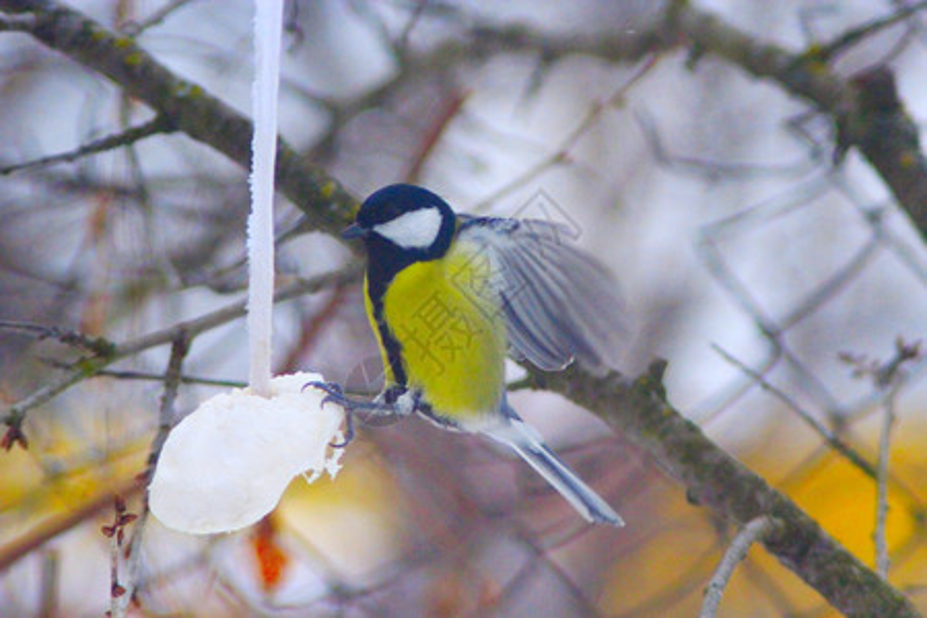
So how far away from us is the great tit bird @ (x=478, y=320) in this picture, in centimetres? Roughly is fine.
55 centimetres

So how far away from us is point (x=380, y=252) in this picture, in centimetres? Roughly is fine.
55 centimetres

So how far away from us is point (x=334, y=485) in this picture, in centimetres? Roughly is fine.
70 centimetres

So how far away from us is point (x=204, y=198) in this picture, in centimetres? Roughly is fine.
69 centimetres

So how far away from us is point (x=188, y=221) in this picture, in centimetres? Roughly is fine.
69 centimetres

